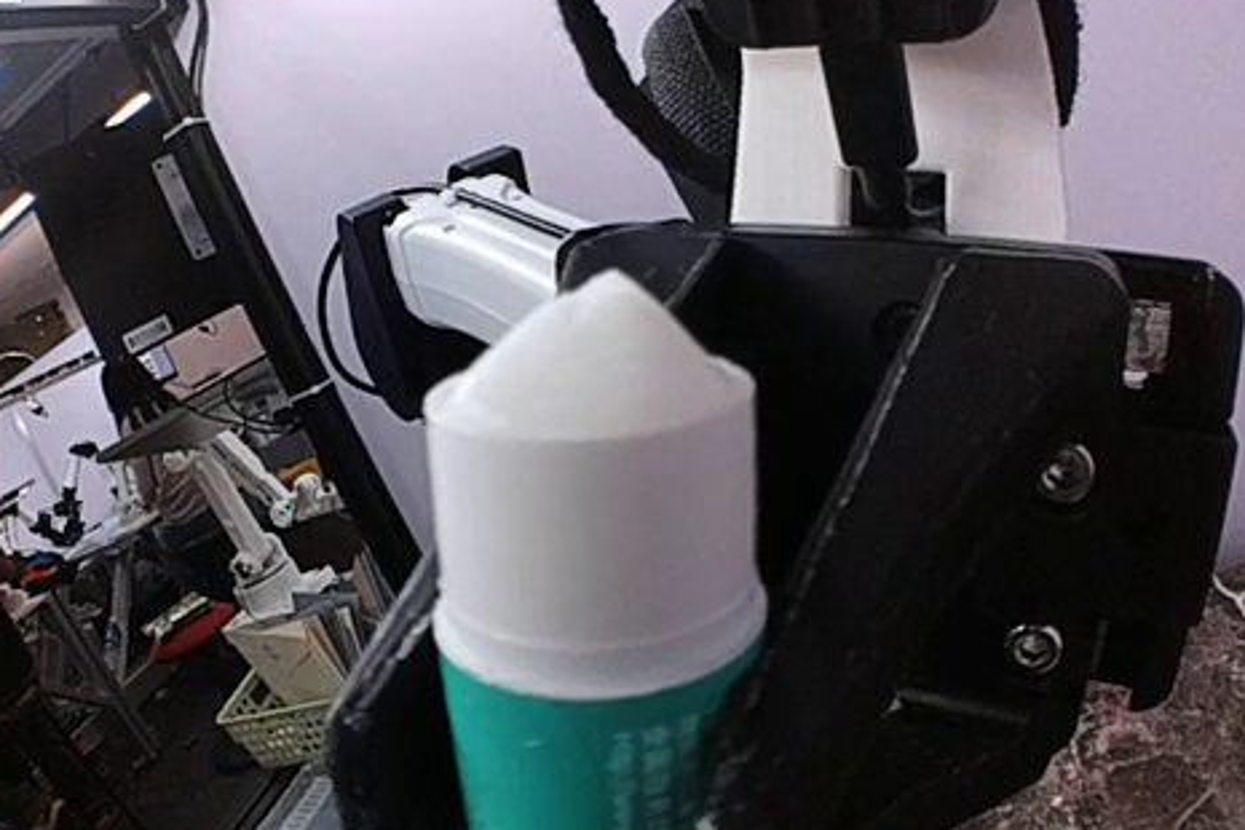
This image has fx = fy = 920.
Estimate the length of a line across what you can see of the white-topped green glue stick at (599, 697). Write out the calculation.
True size ~ 1.8 cm
Endpoints: (451, 704), (727, 691)
Size in pixels = sqrt((727 - 451)**2 + (704 - 691)**2) = 276 px
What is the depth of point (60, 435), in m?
3.487
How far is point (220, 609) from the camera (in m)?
2.882
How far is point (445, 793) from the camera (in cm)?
6.7
